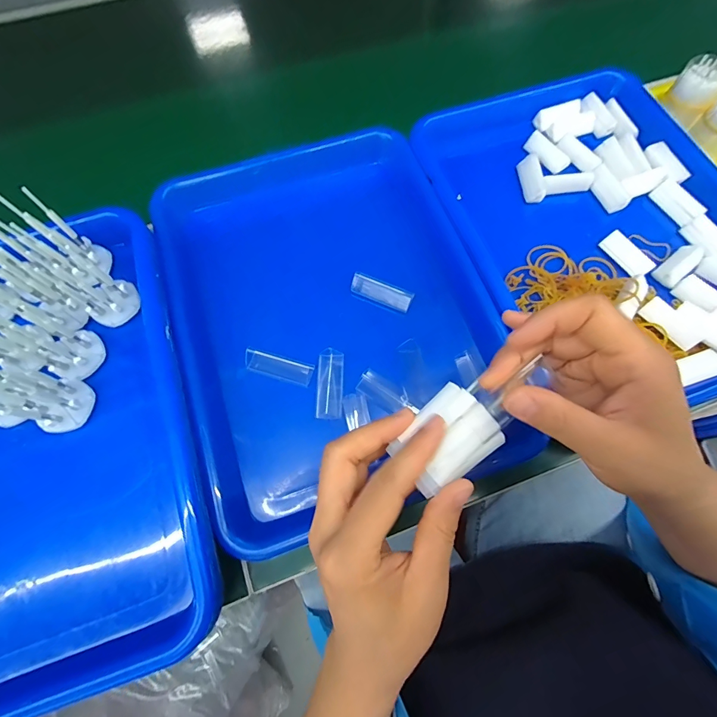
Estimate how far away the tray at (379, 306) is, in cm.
31.9
